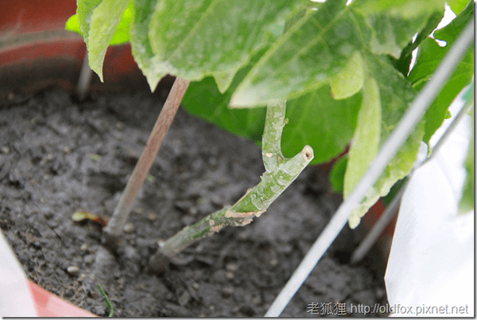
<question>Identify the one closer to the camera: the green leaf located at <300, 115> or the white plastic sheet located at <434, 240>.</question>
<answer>The white plastic sheet.</answer>
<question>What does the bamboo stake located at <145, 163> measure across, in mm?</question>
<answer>6 mm.</answer>
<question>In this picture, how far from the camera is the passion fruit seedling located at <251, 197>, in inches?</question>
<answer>8.9 in.</answer>
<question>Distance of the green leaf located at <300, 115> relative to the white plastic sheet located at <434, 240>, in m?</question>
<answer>0.105 m.</answer>
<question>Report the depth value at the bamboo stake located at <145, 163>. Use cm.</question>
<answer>25.0 cm.</answer>
